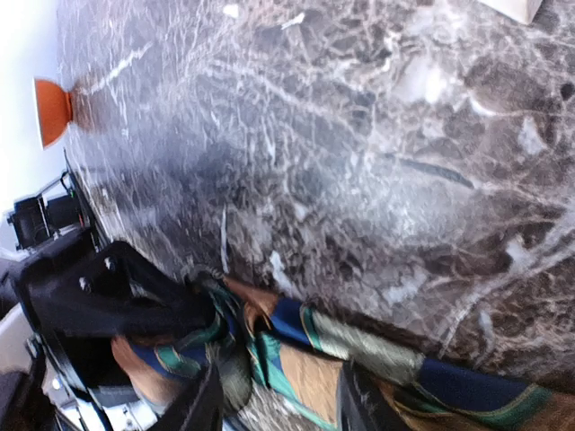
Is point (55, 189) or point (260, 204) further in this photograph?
point (55, 189)

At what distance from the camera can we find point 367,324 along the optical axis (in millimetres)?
86

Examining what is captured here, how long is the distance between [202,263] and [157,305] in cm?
3.3

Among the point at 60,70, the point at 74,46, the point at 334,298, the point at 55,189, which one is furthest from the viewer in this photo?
the point at 55,189

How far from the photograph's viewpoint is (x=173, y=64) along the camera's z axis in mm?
121

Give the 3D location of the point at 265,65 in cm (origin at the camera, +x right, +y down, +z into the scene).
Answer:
(-0.4, -4.5, 8.4)

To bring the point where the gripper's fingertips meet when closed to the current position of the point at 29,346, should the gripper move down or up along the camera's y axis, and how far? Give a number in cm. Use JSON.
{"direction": "down", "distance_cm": 1.9}

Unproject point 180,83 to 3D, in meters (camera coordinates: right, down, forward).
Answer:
(-0.043, -0.058, 0.121)

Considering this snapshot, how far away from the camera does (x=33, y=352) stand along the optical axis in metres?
0.120

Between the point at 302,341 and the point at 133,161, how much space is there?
165mm

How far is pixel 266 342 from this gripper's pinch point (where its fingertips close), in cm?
2.4

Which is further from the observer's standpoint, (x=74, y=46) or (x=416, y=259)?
(x=74, y=46)

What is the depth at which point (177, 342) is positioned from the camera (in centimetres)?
11.5

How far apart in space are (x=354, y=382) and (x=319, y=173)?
0.195 ft

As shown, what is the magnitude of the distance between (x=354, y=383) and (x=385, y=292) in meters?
0.028

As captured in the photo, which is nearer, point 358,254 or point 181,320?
point 358,254

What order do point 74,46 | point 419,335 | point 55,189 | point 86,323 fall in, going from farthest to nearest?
point 55,189 → point 74,46 → point 86,323 → point 419,335

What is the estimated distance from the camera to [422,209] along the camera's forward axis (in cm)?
6.4

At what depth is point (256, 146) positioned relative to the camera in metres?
0.098

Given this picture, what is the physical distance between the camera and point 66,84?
1.275 ft

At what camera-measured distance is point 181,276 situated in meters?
0.187

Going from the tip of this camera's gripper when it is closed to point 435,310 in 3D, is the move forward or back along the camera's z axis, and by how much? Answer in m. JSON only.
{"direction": "back", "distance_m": 0.026}

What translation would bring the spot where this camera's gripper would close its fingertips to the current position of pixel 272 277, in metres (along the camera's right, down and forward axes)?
(-0.003, -0.029, 0.021)

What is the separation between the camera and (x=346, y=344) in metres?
0.092

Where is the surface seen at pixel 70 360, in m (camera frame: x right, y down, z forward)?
(-0.107, 0.074, 0.121)

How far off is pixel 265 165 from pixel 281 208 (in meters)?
0.015

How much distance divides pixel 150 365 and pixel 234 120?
99mm
